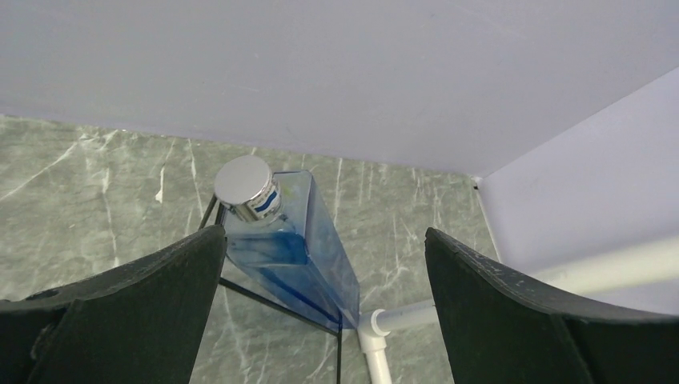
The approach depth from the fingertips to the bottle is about 3.3 centimetres.
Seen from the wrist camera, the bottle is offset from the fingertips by 2.9 centimetres to the left.
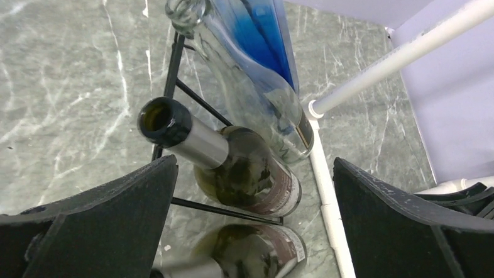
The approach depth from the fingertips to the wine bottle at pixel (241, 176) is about 3.1 centimetres.
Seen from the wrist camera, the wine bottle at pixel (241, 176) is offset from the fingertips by 1.4 centimetres to the left.
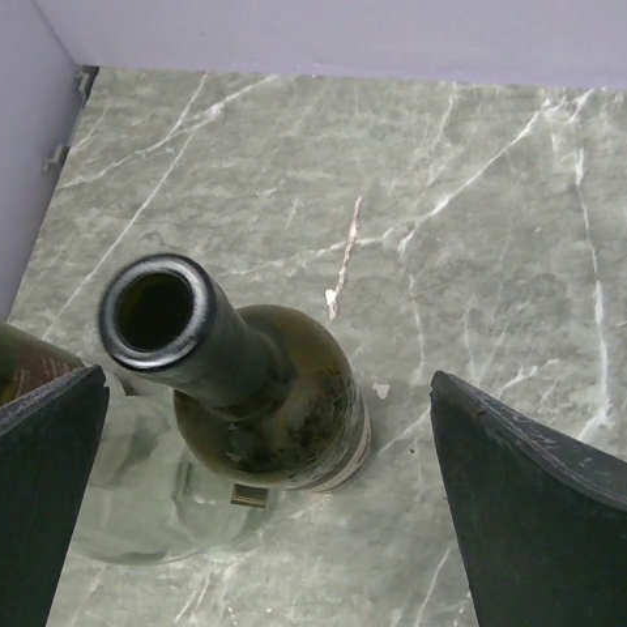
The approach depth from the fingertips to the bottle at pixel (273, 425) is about 1.8 centimetres.
